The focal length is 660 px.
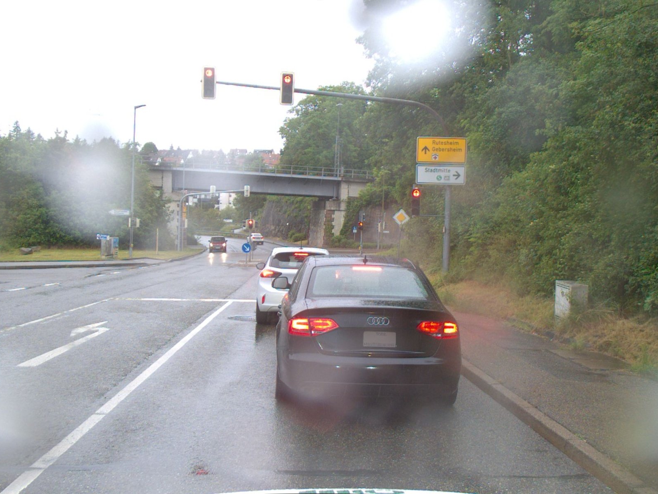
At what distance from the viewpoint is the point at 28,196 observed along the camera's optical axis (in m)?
59.1

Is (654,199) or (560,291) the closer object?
(654,199)

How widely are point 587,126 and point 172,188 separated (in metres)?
66.7

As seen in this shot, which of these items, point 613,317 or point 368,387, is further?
point 613,317

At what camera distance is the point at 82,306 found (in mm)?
15552

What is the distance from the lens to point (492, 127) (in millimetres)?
21178

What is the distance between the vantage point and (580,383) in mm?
7233

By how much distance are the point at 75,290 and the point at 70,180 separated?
1878 inches

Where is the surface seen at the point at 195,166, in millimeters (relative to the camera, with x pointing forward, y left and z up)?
(76206, 15402, 8773)

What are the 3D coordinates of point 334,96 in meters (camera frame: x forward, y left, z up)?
(21.27, -0.20, 4.60)

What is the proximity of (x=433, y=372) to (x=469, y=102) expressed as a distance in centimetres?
2737

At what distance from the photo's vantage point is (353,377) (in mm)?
5636

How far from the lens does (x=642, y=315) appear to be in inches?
418

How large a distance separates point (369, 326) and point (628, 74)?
26.3 feet

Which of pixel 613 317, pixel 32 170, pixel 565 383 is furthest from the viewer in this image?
pixel 32 170

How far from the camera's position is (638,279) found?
10418 mm

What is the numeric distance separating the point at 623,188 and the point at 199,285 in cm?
1642

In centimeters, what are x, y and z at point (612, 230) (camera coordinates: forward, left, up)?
(1140, -483, 26)

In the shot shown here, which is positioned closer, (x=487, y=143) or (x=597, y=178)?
(x=597, y=178)

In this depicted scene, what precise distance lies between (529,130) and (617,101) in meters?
8.33

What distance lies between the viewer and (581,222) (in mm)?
12633

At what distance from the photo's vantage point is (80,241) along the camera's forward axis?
196 feet

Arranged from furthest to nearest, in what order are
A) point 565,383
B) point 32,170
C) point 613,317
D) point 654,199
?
point 32,170 > point 613,317 > point 654,199 > point 565,383
